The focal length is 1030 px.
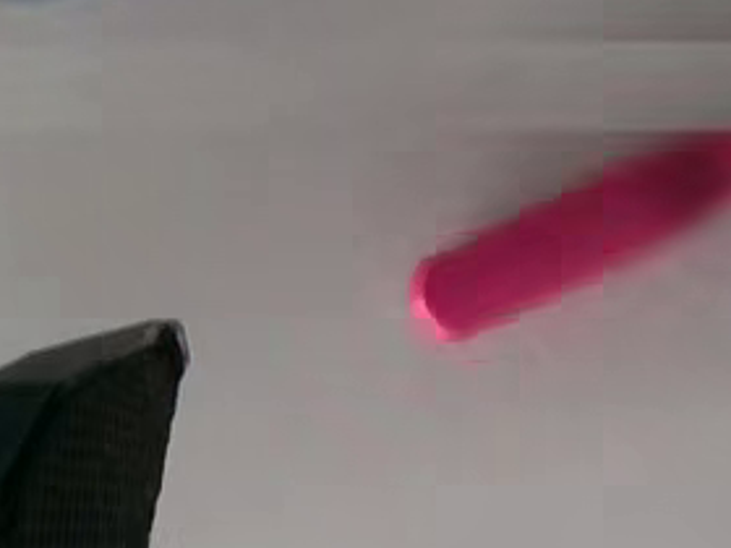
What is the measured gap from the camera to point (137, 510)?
0.291 feet

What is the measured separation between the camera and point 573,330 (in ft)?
0.742

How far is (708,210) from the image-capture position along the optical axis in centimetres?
21.1

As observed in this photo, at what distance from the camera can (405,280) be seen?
0.240 meters

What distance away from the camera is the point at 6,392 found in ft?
0.248

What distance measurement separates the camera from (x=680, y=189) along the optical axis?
0.700 feet

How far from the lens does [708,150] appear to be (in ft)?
0.698
